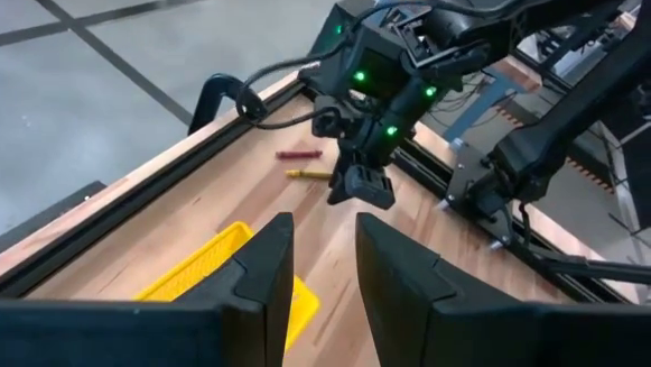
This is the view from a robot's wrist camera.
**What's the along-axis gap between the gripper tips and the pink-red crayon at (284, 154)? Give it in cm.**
The pink-red crayon at (284, 154) is 40.9 cm ahead.

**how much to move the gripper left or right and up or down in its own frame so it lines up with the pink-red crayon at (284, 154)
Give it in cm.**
It's 2.7 cm left and 10.7 cm down in the gripper's frame.

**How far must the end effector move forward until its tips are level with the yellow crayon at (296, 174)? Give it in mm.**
About 384 mm.

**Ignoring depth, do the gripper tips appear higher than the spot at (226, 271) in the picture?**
Yes.

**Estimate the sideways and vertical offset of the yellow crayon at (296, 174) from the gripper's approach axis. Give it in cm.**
The sideways and vertical offset from the gripper's axis to the yellow crayon at (296, 174) is 0.9 cm left and 12.9 cm down.

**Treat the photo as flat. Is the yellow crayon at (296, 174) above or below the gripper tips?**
The yellow crayon at (296, 174) appears above the gripper tips in the photo.

